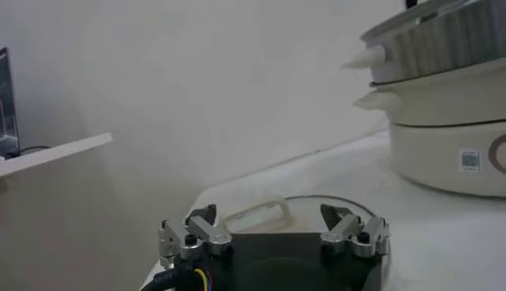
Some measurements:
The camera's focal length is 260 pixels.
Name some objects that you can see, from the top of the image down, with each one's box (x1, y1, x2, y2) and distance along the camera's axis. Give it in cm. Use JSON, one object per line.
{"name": "white electric cooking pot", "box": [345, 0, 506, 196], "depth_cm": 26.6}
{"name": "black monitor", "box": [0, 47, 20, 158], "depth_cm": 58.2}
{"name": "white plastic handle", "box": [354, 91, 402, 115], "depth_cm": 32.5}
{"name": "white plastic handle", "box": [220, 195, 292, 232], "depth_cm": 39.0}

